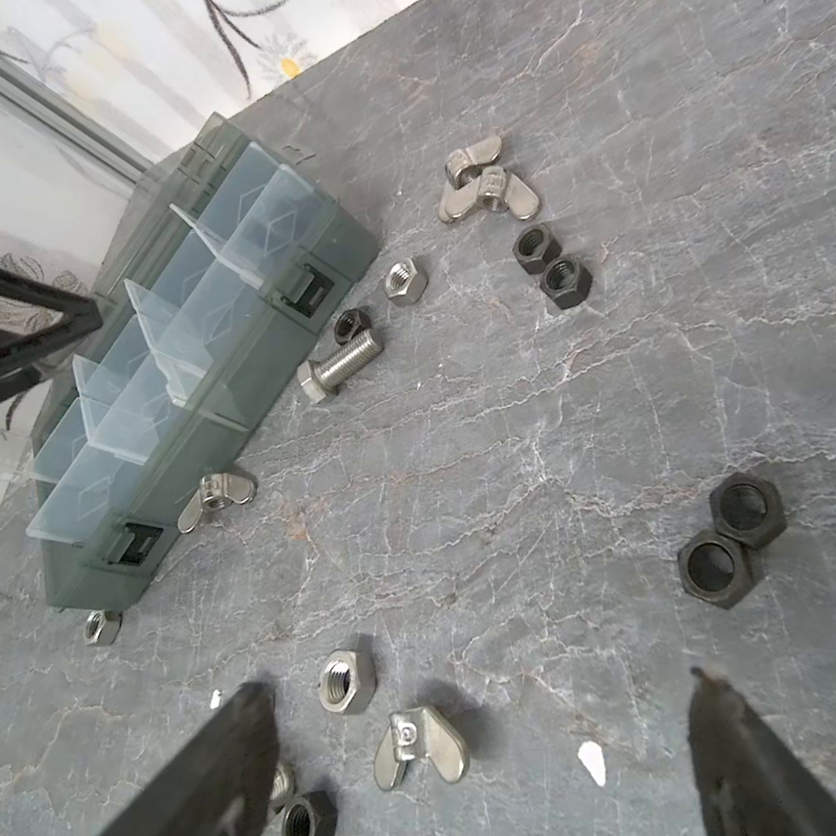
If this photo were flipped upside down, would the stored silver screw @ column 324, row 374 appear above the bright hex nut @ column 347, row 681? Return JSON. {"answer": "no"}
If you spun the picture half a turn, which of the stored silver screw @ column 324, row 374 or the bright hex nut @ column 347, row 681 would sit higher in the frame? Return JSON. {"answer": "the bright hex nut"}
